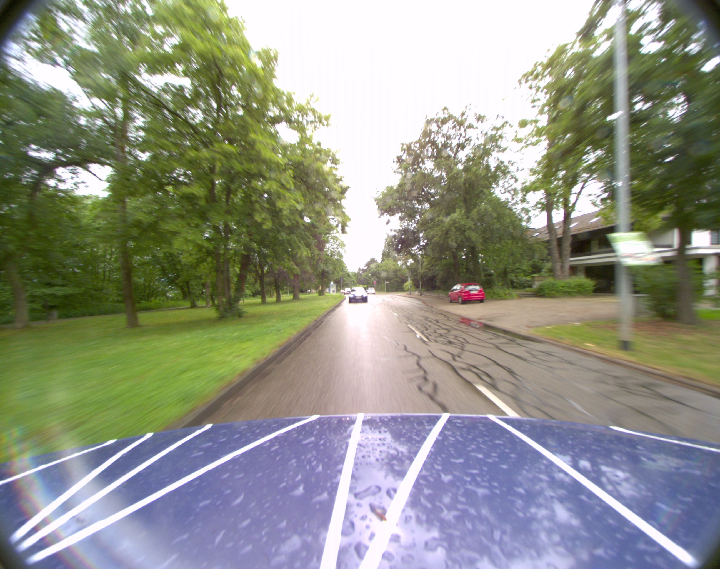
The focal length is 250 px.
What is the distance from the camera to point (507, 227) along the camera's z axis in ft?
54.8

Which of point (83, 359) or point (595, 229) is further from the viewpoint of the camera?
point (595, 229)

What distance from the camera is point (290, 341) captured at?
7088mm

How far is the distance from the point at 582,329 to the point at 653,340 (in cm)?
187

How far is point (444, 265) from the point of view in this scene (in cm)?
2744

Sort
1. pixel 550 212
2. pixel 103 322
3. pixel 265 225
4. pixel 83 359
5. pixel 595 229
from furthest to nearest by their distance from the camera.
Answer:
pixel 595 229 → pixel 550 212 → pixel 103 322 → pixel 265 225 → pixel 83 359

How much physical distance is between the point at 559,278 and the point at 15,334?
3278 cm

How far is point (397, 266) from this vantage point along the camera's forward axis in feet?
209

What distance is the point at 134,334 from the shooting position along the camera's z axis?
11537mm

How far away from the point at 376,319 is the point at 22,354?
39.6 ft

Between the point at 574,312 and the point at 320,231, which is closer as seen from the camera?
the point at 574,312

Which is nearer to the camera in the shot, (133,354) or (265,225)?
(133,354)

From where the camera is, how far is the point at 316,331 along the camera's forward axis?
9.57 meters

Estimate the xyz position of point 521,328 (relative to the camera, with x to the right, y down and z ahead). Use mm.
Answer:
(5891, 1522, 9325)

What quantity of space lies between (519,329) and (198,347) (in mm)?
10481

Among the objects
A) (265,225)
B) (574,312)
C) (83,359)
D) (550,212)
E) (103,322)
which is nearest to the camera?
(83,359)

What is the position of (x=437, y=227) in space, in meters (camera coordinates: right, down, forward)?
(5.54, -4.38, 18.48)

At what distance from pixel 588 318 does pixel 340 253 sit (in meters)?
38.7

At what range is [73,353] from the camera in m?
7.41

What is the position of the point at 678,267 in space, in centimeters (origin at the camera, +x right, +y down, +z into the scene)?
(873, -54, 697)

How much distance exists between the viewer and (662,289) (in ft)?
23.6

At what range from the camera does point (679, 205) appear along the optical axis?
21.0 feet

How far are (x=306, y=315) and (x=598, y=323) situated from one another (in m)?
11.9
